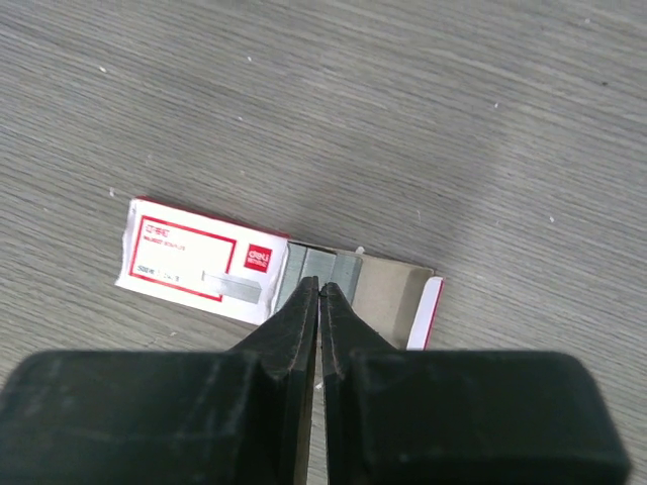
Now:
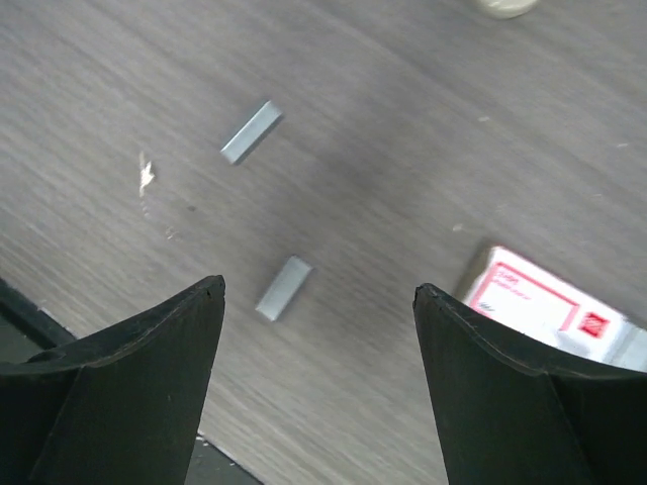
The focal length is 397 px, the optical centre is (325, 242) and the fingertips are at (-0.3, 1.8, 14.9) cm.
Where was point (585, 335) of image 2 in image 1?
[254, 272]
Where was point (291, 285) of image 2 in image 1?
out of view
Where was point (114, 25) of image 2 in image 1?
out of view
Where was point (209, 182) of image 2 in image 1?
out of view
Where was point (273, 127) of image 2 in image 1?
out of view
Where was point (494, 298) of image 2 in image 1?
[149, 257]
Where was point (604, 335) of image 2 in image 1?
[269, 267]
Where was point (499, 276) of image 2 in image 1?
[148, 231]
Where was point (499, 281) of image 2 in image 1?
[149, 237]
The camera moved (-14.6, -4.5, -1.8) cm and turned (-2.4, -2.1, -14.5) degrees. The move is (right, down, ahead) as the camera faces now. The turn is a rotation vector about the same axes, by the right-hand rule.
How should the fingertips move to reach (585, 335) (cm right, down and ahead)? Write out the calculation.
In image 1: (254, 272)
Lens distortion: small
Without the rotation = (254, 272) rotated by (2.4, 2.1, 14.5) degrees = (266, 239)
Disparity in x = 266 - 585 = -319 px
Pixels from centre = 266 - 325 = -59 px
Depth = (focal length * move right - pixels from centre * move ahead) / disparity = (397 * (-14.6) - (-59) * (-1.8)) / (-319) = (-5796.2 - 106.2) / (-319) = -5902.4 / (-319) = 18.5 cm
Right of the camera ~ 12.3 cm
Down from the camera ~ 4.4 cm
Offset = (right, down, depth) - fingertips = (12.3, 4.4, 18.5) - (-0.3, 1.8, 14.9) = (12.6, 2.6, 3.6) cm
Between the fingers? no
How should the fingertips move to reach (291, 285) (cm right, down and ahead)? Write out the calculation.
In image 1: out of view, so can't triangulate
Depth ~ 20.8 cm
Right of the camera = (x - centre x) * depth / focal length = (291 - 325) * 20.8 / 397 = -1.8 cm
Down from the camera = (y - centre y) * depth / focal length = (285 - 242) * 20.8 / 397 = 2.3 cm
Offset = (right, down, depth) - fingertips = (-1.8, 2.3, 20.8) - (-0.3, 1.8, 14.9) = (-1.5, 0.5, 5.9) cm
Between the fingers? no
